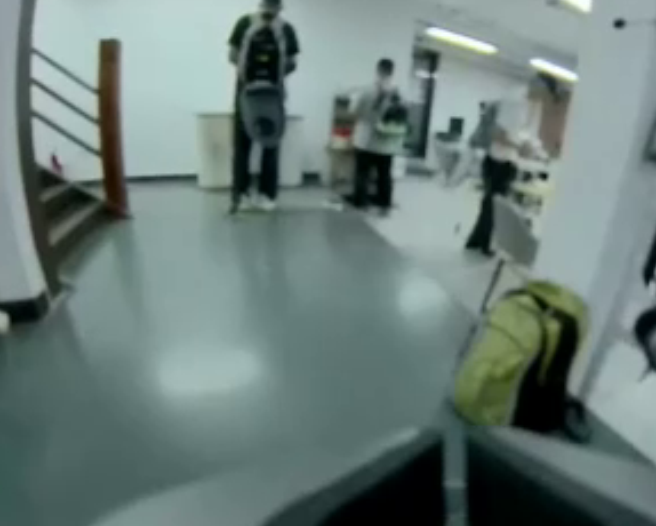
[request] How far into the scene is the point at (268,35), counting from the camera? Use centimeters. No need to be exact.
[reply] 225
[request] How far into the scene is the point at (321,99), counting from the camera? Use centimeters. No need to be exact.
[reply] 377
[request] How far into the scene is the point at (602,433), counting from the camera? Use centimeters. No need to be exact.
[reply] 69
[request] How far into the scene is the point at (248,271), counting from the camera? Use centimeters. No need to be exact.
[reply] 186
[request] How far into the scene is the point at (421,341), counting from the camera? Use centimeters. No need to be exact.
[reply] 125
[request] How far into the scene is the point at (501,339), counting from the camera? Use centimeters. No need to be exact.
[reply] 77
